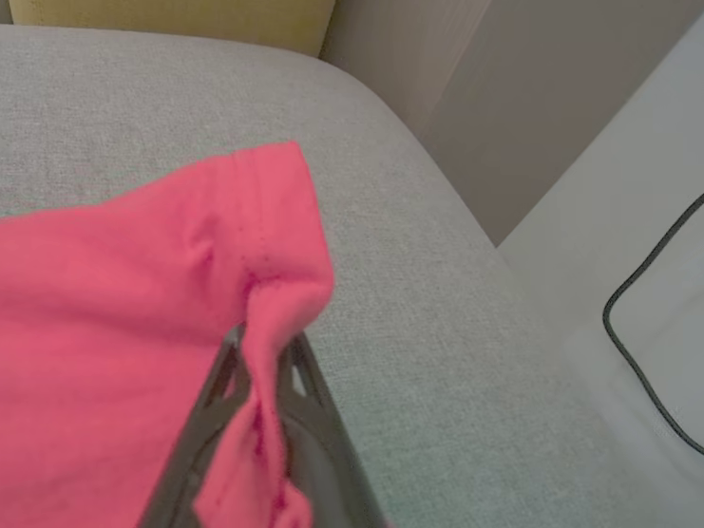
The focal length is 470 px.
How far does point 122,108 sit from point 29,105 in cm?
4.7

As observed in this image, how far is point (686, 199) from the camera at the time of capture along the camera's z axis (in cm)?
52.8

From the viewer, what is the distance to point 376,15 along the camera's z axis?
1.556 feet

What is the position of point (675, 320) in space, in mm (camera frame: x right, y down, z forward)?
(331, 60, 546)

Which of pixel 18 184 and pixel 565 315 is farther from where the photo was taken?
pixel 565 315

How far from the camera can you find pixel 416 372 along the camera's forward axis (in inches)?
8.24

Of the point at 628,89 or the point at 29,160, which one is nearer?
the point at 29,160

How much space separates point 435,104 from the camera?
432 mm

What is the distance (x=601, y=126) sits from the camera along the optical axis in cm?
58.0

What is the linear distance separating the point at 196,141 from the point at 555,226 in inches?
20.36

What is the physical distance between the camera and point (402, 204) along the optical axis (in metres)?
0.292

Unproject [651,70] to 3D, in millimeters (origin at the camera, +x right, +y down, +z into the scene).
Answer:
(293, -191, 536)

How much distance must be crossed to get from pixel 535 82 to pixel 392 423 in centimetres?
38.5

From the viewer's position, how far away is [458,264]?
0.275 meters

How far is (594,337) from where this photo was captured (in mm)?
621

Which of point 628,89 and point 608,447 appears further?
point 628,89

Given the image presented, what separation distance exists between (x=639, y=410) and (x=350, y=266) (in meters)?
0.506

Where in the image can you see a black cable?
(647,384)
